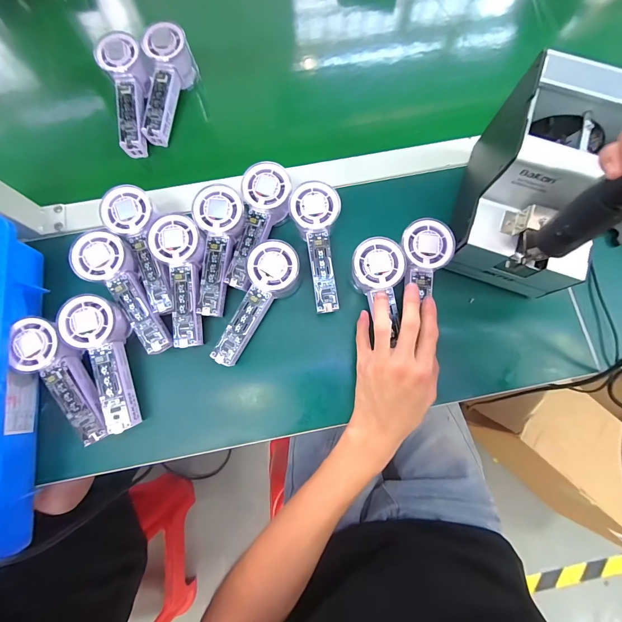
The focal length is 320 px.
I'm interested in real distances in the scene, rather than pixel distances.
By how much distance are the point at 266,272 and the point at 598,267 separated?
41.2 cm

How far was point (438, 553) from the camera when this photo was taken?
406 millimetres

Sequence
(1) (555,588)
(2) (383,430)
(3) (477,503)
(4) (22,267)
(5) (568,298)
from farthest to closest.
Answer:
1. (1) (555,588)
2. (3) (477,503)
3. (5) (568,298)
4. (4) (22,267)
5. (2) (383,430)

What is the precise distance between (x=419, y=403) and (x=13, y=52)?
4.009 feet

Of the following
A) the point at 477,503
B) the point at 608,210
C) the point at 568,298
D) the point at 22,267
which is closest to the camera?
the point at 608,210

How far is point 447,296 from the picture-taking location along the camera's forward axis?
396mm

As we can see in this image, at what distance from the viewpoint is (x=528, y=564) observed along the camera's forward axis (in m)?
1.126

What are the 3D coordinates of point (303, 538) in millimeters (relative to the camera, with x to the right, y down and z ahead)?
(-8, 236, 330)

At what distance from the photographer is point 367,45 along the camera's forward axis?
497 millimetres

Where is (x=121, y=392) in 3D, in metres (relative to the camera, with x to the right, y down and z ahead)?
(-0.205, 0.089, 0.345)

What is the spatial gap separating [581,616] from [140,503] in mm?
1379

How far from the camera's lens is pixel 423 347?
326 millimetres

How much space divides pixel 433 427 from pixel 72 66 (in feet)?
3.197

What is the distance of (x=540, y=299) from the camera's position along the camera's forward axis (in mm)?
403

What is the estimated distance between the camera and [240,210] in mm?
367

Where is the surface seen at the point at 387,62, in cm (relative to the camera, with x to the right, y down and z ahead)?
(11.8, -38.2, 49.0)

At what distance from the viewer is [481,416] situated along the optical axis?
2.724 ft

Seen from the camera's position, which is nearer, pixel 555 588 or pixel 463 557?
pixel 463 557

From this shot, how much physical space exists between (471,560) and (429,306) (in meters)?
0.340

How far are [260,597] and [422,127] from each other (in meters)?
0.665

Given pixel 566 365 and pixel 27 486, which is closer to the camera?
pixel 27 486

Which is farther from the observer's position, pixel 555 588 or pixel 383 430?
pixel 555 588

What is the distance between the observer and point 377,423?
0.330 metres
